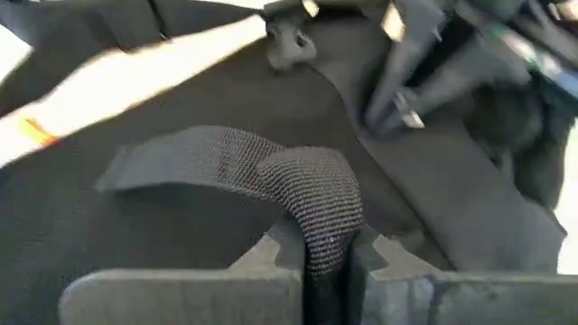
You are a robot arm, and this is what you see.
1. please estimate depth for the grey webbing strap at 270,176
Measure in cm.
8.5cm
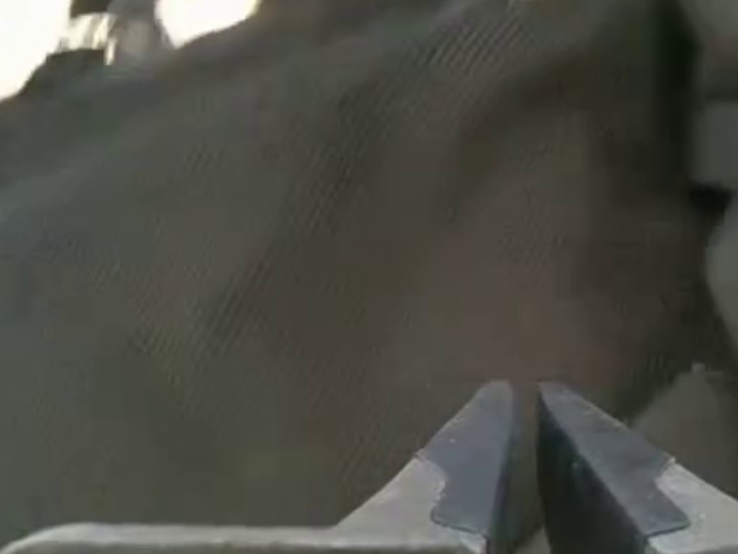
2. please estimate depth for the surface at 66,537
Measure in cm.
3.8cm
